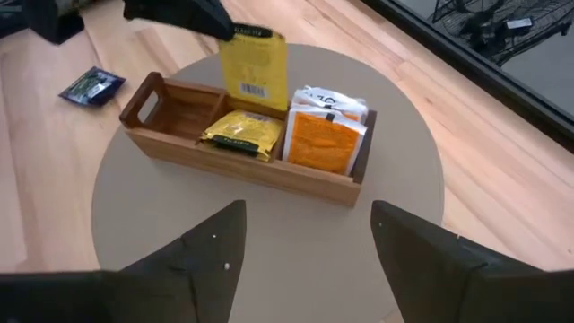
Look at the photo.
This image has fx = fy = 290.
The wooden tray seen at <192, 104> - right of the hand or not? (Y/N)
N
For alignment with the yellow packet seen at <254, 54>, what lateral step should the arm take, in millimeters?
36 mm to the left
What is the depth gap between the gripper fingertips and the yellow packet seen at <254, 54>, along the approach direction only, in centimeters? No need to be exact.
About 16 cm
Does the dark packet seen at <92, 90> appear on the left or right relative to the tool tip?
Left
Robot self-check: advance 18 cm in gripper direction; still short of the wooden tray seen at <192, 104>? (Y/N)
Y
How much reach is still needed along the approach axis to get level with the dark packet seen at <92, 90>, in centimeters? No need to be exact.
About 30 cm
